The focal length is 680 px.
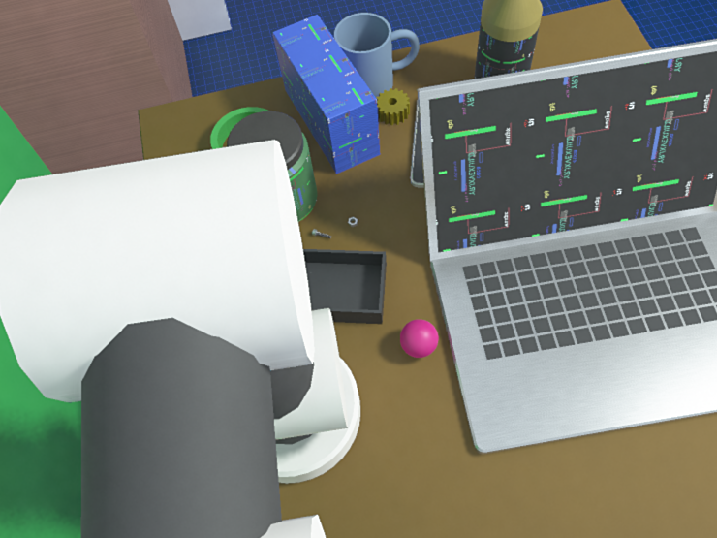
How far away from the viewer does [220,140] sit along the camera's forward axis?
866 mm

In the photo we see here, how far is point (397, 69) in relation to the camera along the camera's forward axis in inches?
35.21

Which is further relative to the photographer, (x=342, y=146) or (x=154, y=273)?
(x=342, y=146)

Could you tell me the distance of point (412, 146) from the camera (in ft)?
2.806

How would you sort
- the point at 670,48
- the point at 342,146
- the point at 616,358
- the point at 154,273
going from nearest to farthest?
the point at 154,273 → the point at 670,48 → the point at 616,358 → the point at 342,146

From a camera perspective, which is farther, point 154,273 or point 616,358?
point 616,358

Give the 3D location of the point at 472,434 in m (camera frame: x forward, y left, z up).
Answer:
(0.666, -0.111, -0.162)

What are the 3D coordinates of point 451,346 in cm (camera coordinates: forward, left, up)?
(71.2, -9.7, -8.1)

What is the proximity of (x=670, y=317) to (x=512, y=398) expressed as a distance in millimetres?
190

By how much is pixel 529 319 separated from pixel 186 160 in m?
0.502

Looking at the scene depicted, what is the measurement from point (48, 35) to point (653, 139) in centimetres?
111.2

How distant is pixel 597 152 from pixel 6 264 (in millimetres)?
586

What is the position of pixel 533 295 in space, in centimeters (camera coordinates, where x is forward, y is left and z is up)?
(73.1, -18.7, -2.8)

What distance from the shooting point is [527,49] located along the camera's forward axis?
805 millimetres

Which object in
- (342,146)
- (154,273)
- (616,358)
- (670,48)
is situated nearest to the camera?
(154,273)

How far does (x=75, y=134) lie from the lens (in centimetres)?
152.0

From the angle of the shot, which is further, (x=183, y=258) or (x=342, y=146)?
(x=342, y=146)

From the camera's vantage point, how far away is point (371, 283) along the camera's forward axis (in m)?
0.762

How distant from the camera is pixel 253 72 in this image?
6.275ft

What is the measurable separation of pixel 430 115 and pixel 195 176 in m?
0.406

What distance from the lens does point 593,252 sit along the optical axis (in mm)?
751

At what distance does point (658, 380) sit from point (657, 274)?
0.394 feet

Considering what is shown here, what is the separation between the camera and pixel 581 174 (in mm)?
713
